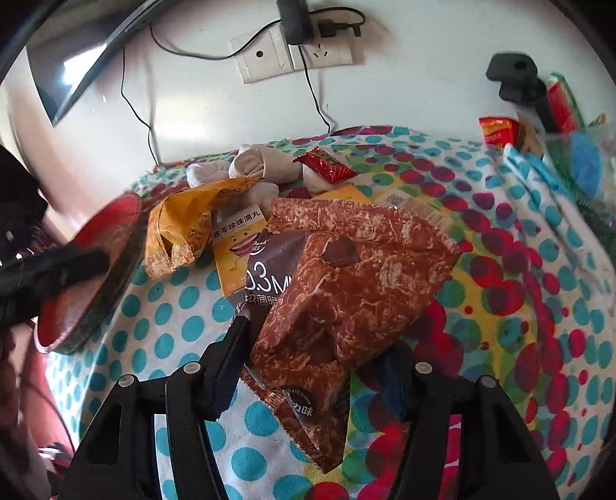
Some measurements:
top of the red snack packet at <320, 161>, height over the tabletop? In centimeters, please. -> about 4.9 centimetres
